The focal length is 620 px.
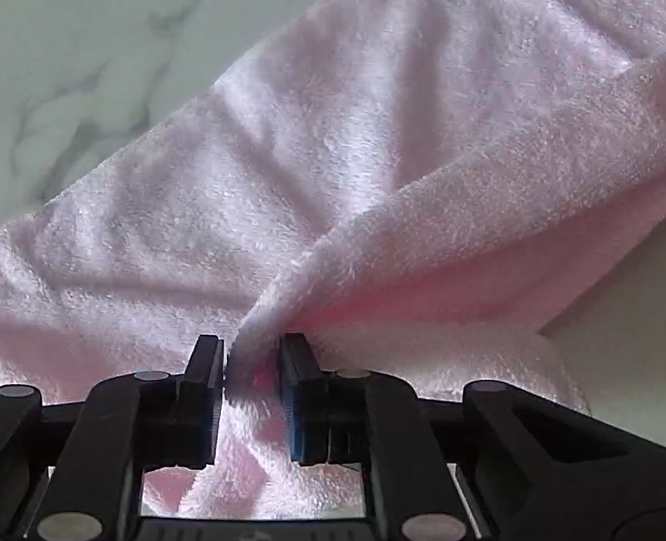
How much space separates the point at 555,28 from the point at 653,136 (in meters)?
0.118

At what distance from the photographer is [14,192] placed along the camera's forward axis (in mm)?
288

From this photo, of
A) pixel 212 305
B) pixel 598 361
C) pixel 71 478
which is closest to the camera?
pixel 71 478

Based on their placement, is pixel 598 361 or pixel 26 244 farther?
pixel 26 244

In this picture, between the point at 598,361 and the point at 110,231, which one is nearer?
the point at 598,361

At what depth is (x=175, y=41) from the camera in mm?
309

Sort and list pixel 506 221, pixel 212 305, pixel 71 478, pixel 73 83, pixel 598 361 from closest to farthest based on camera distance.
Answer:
1. pixel 71 478
2. pixel 506 221
3. pixel 598 361
4. pixel 212 305
5. pixel 73 83

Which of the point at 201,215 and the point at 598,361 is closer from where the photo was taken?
the point at 598,361

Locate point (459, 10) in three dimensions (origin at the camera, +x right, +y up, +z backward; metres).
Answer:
(0.065, 0.125, -0.281)

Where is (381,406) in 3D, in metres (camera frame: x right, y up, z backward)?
(0.008, -0.022, -0.098)

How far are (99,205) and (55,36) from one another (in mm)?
136

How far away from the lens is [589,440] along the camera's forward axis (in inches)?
3.32

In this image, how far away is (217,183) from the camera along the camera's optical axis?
27.0 cm

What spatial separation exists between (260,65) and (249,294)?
0.376ft

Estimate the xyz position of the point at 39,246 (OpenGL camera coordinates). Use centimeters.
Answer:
(-13.9, 0.9, -27.2)

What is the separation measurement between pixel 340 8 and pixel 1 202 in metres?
0.202

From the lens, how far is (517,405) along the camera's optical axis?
9.5 centimetres

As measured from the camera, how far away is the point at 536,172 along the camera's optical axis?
0.173 metres

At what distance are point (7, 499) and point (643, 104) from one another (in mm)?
195

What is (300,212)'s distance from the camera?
0.258 metres

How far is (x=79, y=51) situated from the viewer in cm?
31.9

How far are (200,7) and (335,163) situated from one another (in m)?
0.135

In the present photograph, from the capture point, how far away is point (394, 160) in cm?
25.0
